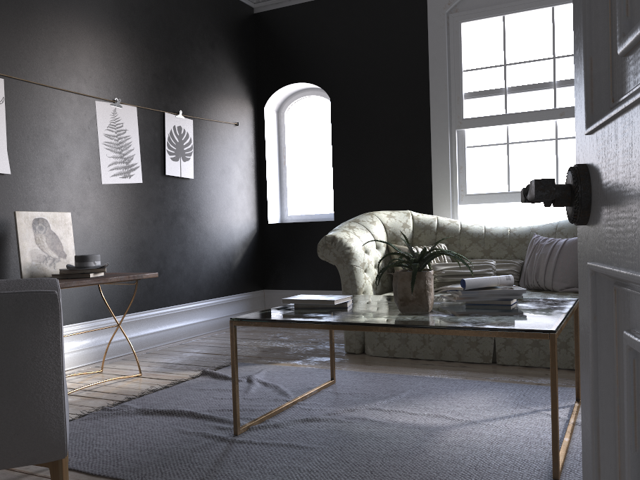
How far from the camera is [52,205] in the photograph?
457cm

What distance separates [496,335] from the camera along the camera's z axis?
2.39 m

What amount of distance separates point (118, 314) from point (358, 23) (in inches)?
150

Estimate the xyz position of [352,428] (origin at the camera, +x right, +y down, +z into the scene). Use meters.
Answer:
(0.16, 0.91, 2.98)

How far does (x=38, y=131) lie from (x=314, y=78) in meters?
3.18

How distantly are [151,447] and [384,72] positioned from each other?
4714mm

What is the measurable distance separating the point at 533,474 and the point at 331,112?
4947mm

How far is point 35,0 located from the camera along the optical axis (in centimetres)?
449

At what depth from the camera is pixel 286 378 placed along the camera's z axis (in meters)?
4.09

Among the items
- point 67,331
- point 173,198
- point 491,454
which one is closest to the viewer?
point 491,454

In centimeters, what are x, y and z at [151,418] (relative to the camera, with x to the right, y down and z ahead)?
(-89, 94, 327)

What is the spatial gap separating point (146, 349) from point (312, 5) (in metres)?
4.02

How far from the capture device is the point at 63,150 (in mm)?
4673

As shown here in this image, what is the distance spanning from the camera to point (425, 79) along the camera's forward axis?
6.24 m

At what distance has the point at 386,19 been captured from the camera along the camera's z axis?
6.41 meters

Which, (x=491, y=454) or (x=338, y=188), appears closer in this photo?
(x=491, y=454)

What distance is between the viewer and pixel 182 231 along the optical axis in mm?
5878

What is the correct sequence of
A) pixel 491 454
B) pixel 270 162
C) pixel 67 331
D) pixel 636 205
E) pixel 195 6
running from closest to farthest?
pixel 636 205
pixel 491 454
pixel 67 331
pixel 195 6
pixel 270 162

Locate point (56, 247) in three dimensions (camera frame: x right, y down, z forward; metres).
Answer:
(-1.78, 0.05, 4.22)

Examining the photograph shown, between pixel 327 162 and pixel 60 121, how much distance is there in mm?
3180

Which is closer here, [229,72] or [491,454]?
[491,454]

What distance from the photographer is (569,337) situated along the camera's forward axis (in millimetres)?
4133

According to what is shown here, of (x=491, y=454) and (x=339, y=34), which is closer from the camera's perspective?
(x=491, y=454)
